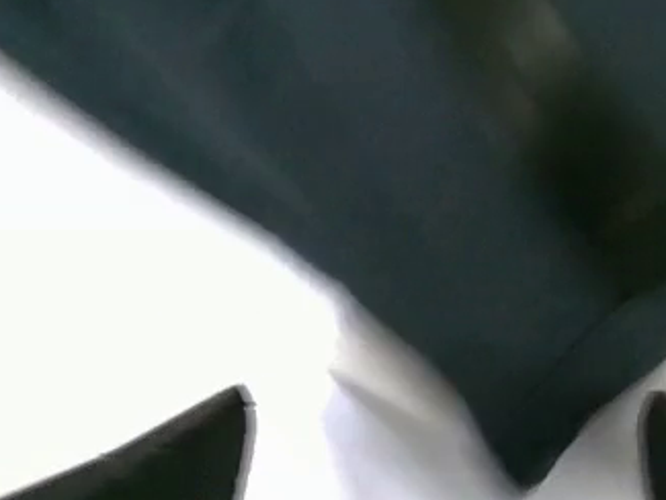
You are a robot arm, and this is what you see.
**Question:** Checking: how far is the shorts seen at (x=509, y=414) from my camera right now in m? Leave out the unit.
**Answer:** 0.151

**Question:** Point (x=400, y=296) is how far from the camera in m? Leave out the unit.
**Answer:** 0.155

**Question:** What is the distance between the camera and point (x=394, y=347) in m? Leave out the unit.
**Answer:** 0.163

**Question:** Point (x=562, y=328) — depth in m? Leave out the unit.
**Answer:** 0.142

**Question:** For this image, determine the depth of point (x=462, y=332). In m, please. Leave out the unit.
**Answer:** 0.151

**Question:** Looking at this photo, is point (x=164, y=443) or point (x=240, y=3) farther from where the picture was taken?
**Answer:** point (x=240, y=3)

